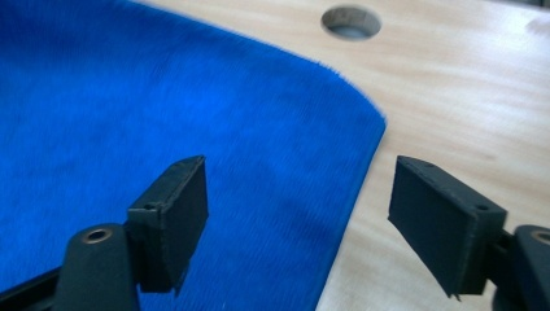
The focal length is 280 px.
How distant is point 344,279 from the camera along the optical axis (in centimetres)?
12.7

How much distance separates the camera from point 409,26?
0.233 m

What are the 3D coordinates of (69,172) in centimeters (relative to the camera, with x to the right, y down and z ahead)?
(-11.5, 1.0, 15.7)

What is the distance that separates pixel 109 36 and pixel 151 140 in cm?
9.6

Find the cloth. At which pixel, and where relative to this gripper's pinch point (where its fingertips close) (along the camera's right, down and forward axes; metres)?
(162,97), offset (-0.083, -0.044, 0.073)

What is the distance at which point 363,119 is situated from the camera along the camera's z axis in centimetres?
16.7

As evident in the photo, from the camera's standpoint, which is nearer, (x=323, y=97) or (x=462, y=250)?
(x=462, y=250)

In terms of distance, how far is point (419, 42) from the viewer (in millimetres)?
221

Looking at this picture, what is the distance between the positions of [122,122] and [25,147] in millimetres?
57

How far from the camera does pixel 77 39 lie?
204 millimetres

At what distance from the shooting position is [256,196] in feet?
0.484

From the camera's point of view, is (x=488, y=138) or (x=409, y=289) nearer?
(x=409, y=289)

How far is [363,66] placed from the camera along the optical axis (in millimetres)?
205

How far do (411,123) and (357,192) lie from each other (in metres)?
0.064

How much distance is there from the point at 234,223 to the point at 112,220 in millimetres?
62

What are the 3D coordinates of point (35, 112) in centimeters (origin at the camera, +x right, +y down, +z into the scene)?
(-15.5, -2.8, 18.2)

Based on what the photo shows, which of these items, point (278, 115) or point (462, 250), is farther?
point (278, 115)

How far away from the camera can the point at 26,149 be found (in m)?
0.166
